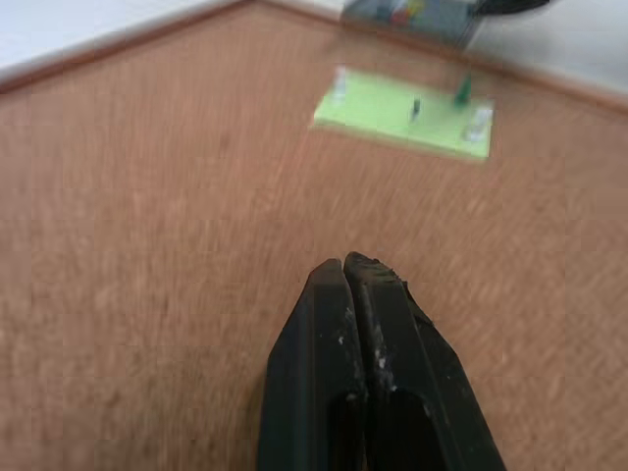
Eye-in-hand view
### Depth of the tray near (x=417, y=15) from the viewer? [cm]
Approximately 29.6 cm.

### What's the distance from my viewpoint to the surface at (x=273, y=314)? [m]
About 0.102 m.

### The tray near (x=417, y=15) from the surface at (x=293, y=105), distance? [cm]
The distance is about 18.1 cm.

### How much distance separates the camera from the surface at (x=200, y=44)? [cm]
Looks like 23.1 cm.

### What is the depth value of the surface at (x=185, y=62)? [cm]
About 21.2 cm.

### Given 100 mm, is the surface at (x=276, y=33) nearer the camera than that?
No.

